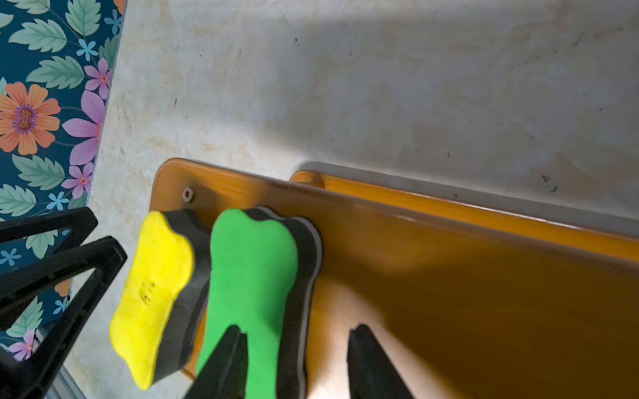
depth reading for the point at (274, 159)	29.8 centimetres
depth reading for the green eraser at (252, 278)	11.0 centimetres
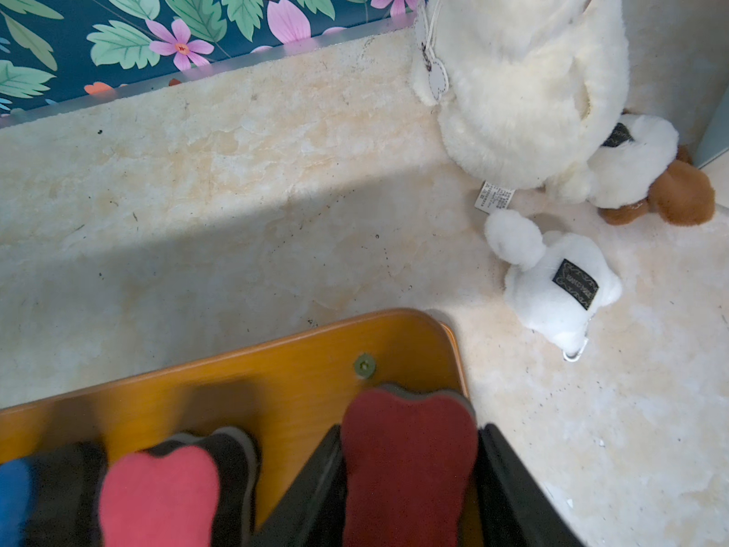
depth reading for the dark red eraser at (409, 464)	7.6 centimetres
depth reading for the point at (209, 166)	32.7 centimetres
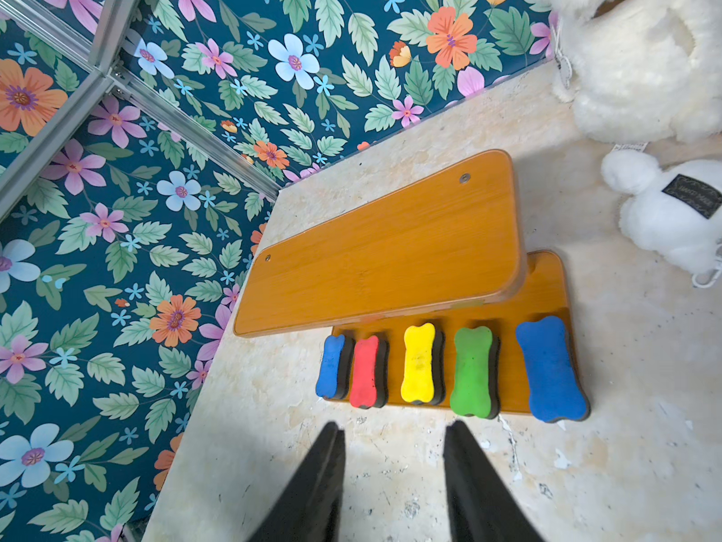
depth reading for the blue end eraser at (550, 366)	22.0 centimetres
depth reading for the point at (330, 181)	65.0 centimetres
